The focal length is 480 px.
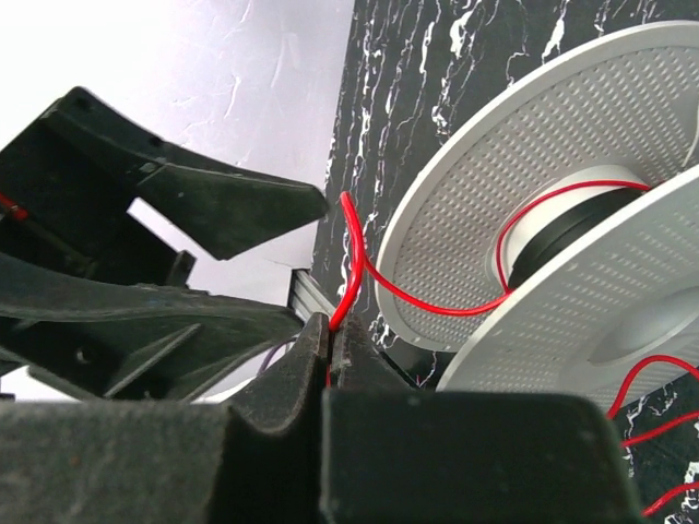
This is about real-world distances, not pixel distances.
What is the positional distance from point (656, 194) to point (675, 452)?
9.27 inches

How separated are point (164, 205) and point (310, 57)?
0.558m

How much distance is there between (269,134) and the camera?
72.2cm

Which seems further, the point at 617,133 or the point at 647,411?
the point at 647,411

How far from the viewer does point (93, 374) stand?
0.173 meters

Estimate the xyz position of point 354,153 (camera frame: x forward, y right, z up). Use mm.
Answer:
(653, 7, 149)

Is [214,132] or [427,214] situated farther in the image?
[214,132]

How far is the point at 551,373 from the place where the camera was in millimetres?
189

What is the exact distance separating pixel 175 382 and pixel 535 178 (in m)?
0.169

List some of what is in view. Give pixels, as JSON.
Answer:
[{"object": "cables", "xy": [355, 257]}]

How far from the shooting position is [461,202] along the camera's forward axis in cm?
19.1

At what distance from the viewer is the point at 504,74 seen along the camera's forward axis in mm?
408

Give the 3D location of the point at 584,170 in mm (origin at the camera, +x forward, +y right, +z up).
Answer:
(200, 101, 39)

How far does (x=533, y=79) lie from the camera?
0.158 meters

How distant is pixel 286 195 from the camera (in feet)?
0.689

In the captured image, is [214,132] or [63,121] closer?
[63,121]

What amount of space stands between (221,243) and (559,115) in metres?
0.162

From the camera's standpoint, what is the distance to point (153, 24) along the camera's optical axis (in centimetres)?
60.9
